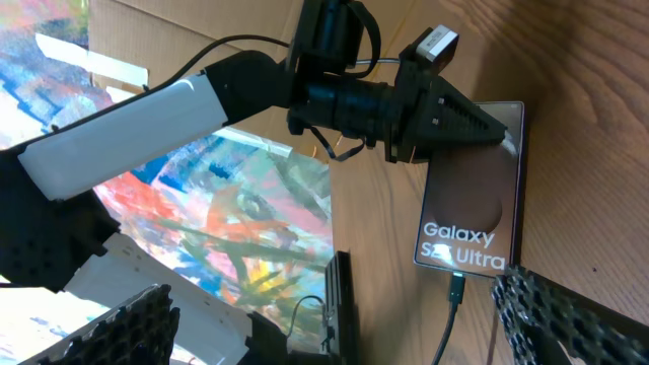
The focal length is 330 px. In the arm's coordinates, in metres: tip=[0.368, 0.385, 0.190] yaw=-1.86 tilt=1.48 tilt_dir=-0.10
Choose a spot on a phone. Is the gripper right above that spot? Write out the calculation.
Phone: at (470, 236)
Going straight down, the gripper lands: below the image
Offset right in the image ≈ -0.055 m
Offset up in the image ≈ 0.142 m
Image right, in the arm's axes = (cos(yaw), sin(yaw)) = (cos(-1.86), sin(-1.86)) = (-0.285, -0.958)
Image up, in the arm's axes = (-sin(yaw), cos(yaw)) = (0.958, -0.285)
Move = offset right · image right + offset up · image up = -0.055 · (-0.285, -0.958) + 0.142 · (0.958, -0.285) = (0.152, 0.012) m
New position = tip + move = (0.368, 0.385) + (0.152, 0.012) = (0.520, 0.397) m
Distance to move = √(0.152² + 0.012²) = 0.152 m
Lined up (within 0.02 m)? 0.152 ≥ 0.02, so no
